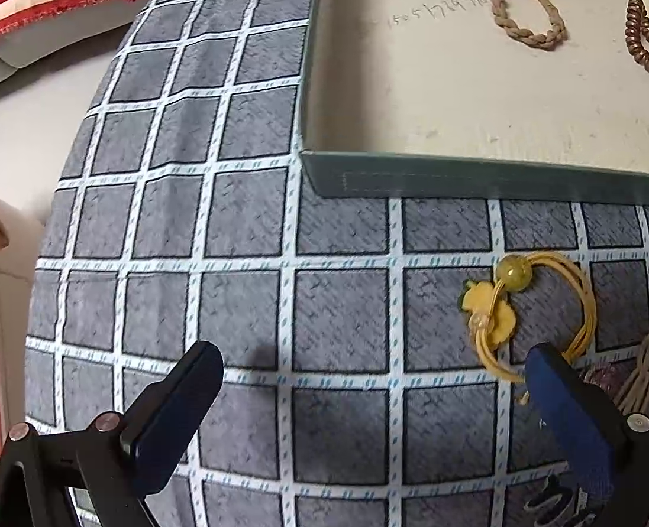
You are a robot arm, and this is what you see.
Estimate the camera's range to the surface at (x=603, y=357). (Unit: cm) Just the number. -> 11.2
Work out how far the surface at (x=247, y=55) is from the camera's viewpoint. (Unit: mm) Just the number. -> 166
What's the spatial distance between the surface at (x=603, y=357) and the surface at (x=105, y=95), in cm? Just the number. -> 28.2
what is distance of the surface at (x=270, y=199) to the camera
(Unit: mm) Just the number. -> 143
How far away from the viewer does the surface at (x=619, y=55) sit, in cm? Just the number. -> 13.6
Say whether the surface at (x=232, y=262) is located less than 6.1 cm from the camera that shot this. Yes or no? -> No.
